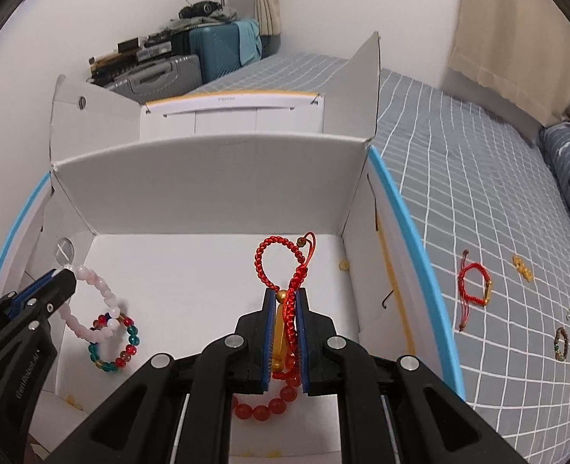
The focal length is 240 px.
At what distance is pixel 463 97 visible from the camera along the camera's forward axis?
72.4cm

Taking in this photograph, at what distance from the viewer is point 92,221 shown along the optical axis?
228mm

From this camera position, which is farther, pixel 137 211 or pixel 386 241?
pixel 137 211

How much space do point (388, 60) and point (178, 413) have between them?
49.03 inches

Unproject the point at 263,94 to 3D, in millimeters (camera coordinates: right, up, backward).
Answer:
(-37, 240, -364)

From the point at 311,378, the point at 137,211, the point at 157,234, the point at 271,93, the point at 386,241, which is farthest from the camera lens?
the point at 271,93

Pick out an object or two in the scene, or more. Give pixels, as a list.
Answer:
- red cord bracelet (281,257)

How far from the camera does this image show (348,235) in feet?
0.78

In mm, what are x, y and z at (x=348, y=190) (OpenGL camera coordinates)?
(59, 39, -212)

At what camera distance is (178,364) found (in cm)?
6.5

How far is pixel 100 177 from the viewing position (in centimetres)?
18.3

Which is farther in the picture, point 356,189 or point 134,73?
point 134,73

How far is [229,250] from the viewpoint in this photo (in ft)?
0.80

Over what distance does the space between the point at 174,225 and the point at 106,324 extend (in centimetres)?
13.2

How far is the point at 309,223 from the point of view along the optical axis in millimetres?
248

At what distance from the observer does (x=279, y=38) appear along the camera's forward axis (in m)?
0.94

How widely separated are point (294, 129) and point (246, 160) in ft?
0.76

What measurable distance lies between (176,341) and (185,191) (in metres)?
0.14
